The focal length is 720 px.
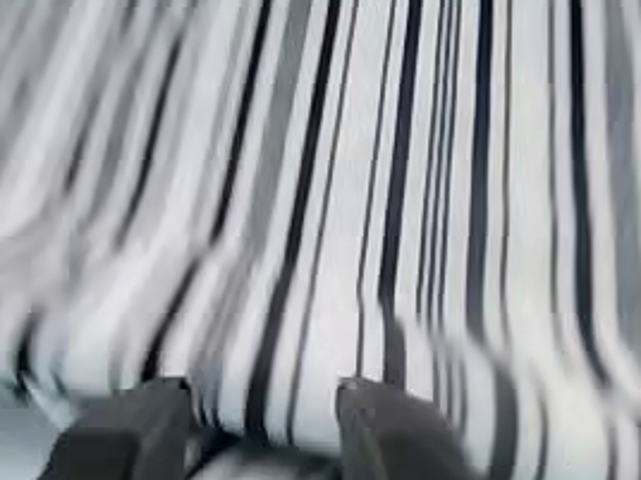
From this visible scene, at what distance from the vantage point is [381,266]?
17.7 cm

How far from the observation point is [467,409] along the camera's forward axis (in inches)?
5.57

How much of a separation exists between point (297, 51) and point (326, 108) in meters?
0.024

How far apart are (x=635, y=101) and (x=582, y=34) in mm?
27

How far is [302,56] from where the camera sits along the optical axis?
0.218m

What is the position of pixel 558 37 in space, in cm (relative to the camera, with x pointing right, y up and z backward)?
(6.7, 5.7, -22.6)

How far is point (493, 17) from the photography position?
0.229 meters

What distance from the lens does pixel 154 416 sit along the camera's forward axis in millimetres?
76

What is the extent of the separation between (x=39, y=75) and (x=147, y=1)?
4.2cm

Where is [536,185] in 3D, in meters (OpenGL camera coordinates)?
(0.055, 0.013, -0.197)

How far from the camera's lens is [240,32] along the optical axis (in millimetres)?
224

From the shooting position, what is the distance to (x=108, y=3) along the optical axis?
0.761 feet

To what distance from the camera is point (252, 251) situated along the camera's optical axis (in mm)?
178

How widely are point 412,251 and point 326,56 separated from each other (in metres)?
0.070

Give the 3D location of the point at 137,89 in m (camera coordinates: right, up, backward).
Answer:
(-0.054, 0.044, -0.213)

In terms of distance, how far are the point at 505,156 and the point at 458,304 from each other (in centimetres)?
5.0

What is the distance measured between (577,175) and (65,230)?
0.133 metres

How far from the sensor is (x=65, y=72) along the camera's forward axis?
0.712 ft
